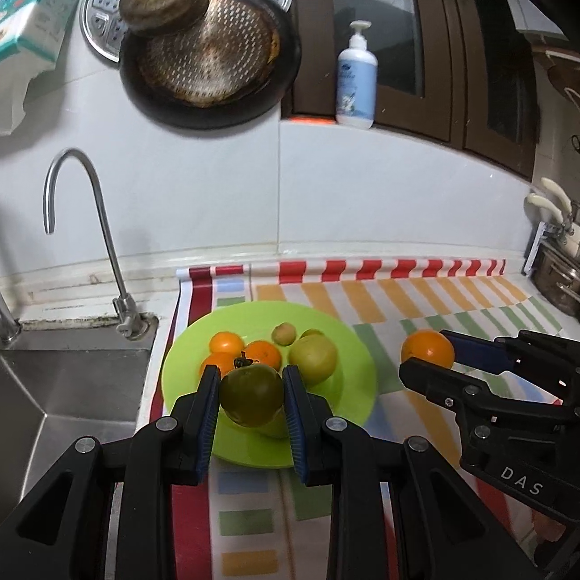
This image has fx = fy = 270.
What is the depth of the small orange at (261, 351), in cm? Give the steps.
Actual size ≈ 3.7 cm
Edges: (247, 345), (281, 360)
Apparent size = √((281 − 247)² + (360 − 345)²) = 37 px
Distance = focal length × actual size / apparent size = 270 × 3.7 / 37 = 27.0 cm
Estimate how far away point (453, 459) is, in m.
0.180
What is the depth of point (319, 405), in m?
0.089
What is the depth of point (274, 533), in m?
0.154
